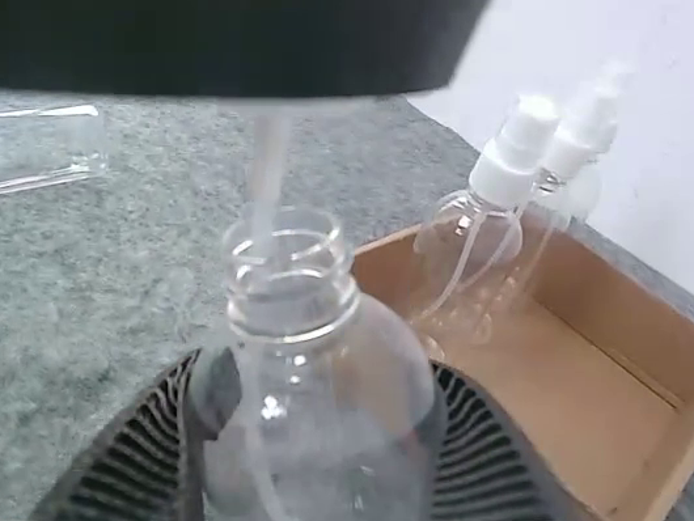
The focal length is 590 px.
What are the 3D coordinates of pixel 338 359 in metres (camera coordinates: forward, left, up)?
(0.099, 0.001, -0.017)

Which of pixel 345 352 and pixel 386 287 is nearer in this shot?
pixel 345 352

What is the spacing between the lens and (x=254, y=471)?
9.8cm

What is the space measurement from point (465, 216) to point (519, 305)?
0.160m

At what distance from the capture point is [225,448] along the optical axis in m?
0.099

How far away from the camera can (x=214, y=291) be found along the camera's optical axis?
31.2cm

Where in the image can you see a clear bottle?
(297, 347)

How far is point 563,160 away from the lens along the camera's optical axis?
29.7cm

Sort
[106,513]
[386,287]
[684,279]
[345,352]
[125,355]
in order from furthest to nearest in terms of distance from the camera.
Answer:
[684,279] → [386,287] → [125,355] → [345,352] → [106,513]

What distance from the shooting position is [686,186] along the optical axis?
17.74 inches

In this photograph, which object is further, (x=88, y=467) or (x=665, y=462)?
(x=665, y=462)

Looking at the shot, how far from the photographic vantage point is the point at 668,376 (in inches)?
13.85

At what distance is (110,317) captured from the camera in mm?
278

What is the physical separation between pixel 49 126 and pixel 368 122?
0.905 feet

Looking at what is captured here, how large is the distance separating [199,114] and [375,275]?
0.232 meters

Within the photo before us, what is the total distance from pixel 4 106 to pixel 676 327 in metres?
0.439

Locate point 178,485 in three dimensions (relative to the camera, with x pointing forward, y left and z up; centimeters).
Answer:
(8.9, 2.5, -3.3)

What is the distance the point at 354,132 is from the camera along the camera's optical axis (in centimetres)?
52.8
